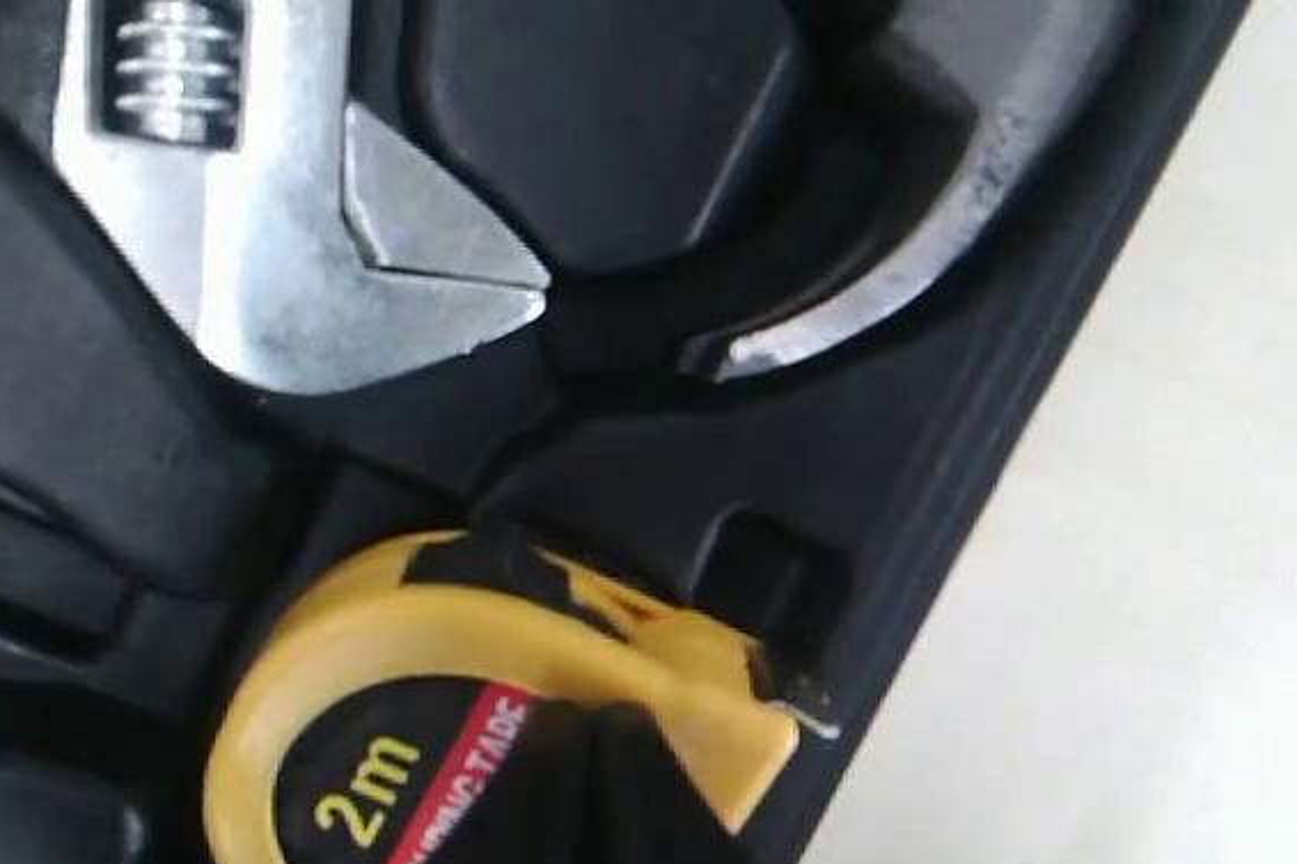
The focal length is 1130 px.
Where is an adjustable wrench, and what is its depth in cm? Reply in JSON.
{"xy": [289, 207], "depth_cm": 10.7}
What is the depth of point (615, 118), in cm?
11.2
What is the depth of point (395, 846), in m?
0.119
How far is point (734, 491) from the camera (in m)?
0.121
